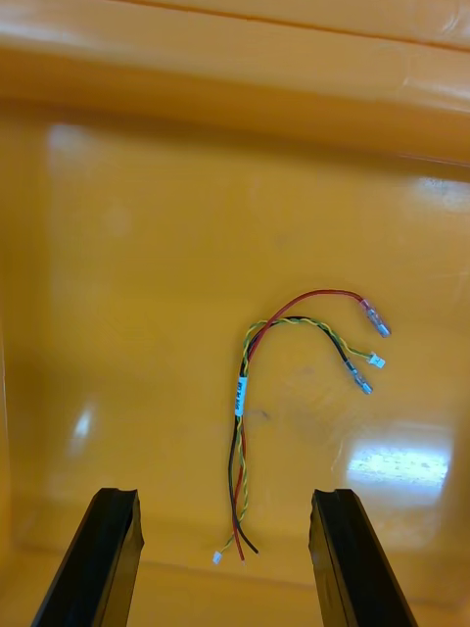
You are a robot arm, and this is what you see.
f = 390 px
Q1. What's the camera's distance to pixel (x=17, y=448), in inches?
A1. 8.9 in

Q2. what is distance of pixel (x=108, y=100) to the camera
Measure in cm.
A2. 13.8 cm

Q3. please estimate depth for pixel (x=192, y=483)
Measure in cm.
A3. 23.0 cm

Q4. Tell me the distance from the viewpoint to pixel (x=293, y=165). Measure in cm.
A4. 17.2 cm

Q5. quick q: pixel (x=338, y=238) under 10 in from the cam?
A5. yes

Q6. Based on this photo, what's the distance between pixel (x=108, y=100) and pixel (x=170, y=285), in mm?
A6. 84 mm

